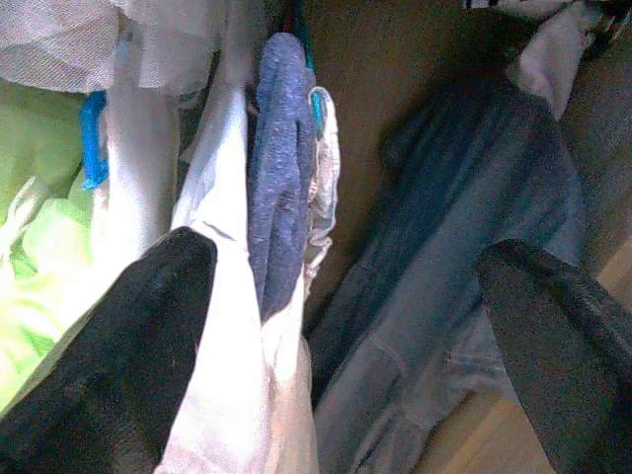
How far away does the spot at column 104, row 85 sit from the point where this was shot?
17.2 centimeters
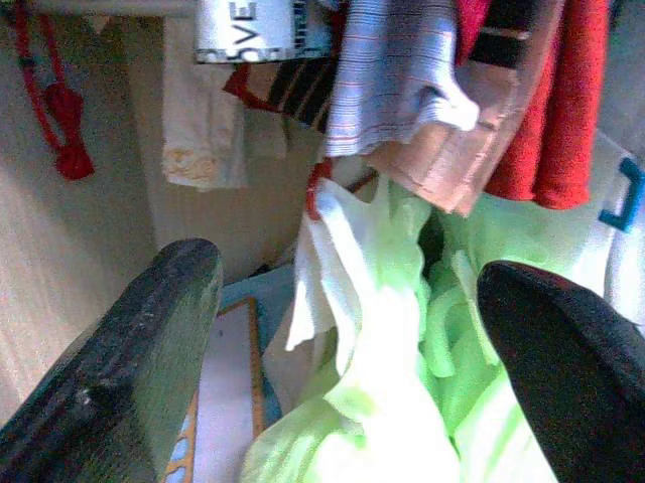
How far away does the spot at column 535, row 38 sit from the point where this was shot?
19.1 centimeters
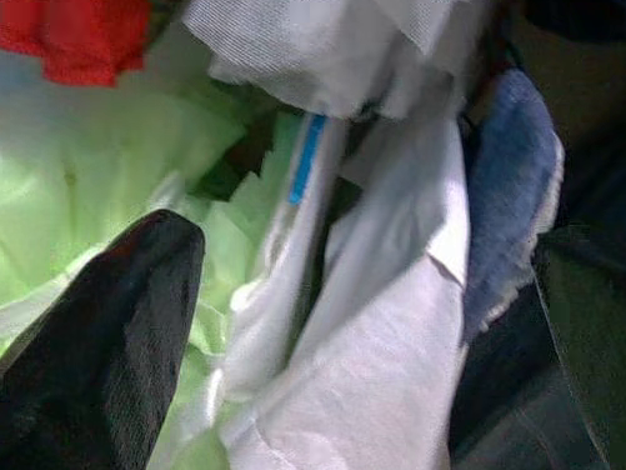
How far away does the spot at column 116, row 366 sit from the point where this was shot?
6.3 centimeters
